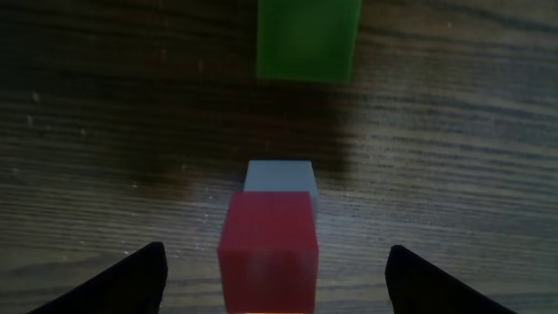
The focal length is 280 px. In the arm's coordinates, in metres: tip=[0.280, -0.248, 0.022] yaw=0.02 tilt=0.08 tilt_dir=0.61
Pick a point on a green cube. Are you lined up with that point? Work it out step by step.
Green cube: at (307, 39)
Where the gripper would land: (273, 262)
Gap right in the picture ≈ 0.010 m
Gap up in the picture ≈ 0.070 m
Picture right, in the arm's axes = (cos(yaw), sin(yaw)) = (cos(0.02), sin(0.02)) = (1.000, 0.020)
Picture up, in the arm's axes = (-sin(yaw), cos(yaw)) = (-0.020, 1.000)
Move = gap right · picture right + gap up · picture up = 0.010 · (1.000, 0.020) + 0.070 · (-0.020, 1.000) = (0.009, 0.070) m
New position = tip + move = (0.280, -0.248) + (0.009, 0.070) = (0.289, -0.178) m
Length of the move = √(0.009² + 0.070²) = 0.071 m
Lined up (within 0.02 m)? 0.071 ≥ 0.02, so no
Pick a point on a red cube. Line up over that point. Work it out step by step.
Red cube: at (268, 249)
Where the gripper would land: (273, 262)
Gap right in the picture ≈ -0.001 m
Gap up in the picture ≈ 0.021 m
Picture right, in the arm's axes = (cos(yaw), sin(yaw)) = (cos(0.02), sin(0.02)) = (1.000, 0.020)
Picture up, in the arm's axes = (-sin(yaw), cos(yaw)) = (-0.020, 1.000)
Move = gap right · picture right + gap up · picture up = -0.001 · (1.000, 0.020) + 0.021 · (-0.020, 1.000) = (-0.001, 0.021) m
New position = tip + move = (0.280, -0.248) + (-0.001, 0.021) = (0.279, -0.227) m
Length of the move = √((-0.001)² + 0.021²) = 0.021 m
Lined up before moving (within 0.02 m)? 0.021 ≥ 0.02, so no
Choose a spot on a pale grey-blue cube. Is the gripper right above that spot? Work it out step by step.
Pale grey-blue cube: at (279, 177)
Where the gripper would land: (273, 262)
Gap right in the picture ≈ 0.003 m
Gap up in the picture ≈ 0.022 m
Picture right, in the arm's axes = (cos(yaw), sin(yaw)) = (cos(0.02), sin(0.02)) = (1.000, 0.020)
Picture up, in the arm's axes = (-sin(yaw), cos(yaw)) = (-0.020, 1.000)
Move = gap right · picture right + gap up · picture up = 0.003 · (1.000, 0.020) + 0.022 · (-0.020, 1.000) = (0.003, 0.022) m
New position = tip + move = (0.280, -0.248) + (0.003, 0.022) = (0.283, -0.226) m
Length of the move = √(0.003² + 0.022²) = 0.022 m
Lined up (within 0.02 m)? 0.022 ≥ 0.02, so no
